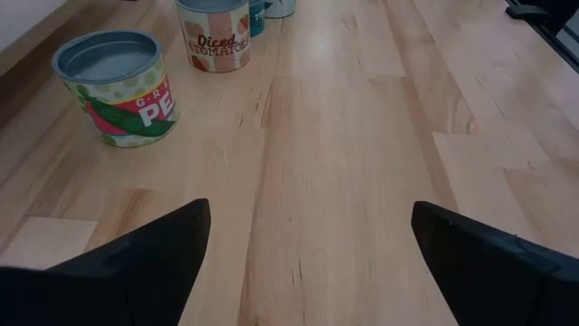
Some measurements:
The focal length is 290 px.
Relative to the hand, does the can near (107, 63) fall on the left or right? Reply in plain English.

From what I can see, left.

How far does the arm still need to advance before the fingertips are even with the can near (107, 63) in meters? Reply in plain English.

Roughly 0.11 meters ahead of the tips.

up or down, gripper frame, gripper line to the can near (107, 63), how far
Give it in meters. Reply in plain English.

0.05 meters up.

